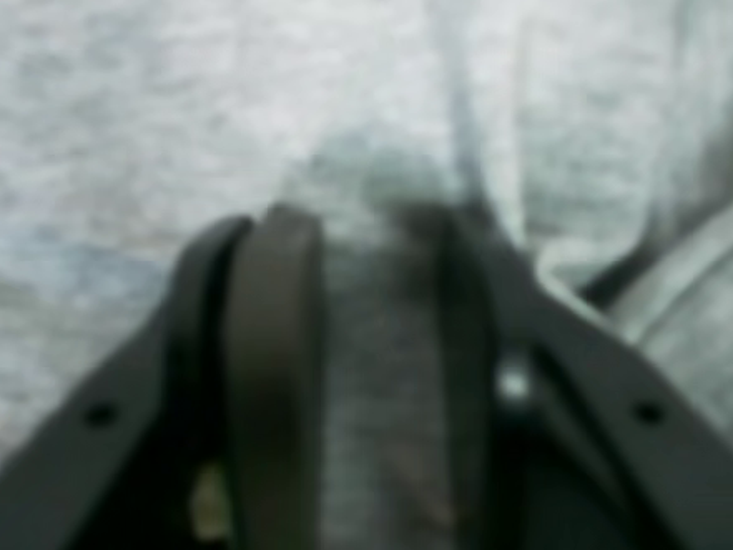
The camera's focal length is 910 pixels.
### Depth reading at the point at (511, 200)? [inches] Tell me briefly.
Roughly 4.5 in from the viewpoint.

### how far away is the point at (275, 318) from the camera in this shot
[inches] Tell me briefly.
Maybe 3.6 in.

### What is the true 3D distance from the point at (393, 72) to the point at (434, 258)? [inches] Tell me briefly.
Somewhere around 1.0 in.

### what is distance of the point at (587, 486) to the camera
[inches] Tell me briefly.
Somewhere near 3.0 in.

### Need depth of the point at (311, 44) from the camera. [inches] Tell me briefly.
Approximately 4.7 in.

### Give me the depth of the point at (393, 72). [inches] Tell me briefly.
Depth: 4.6 in.

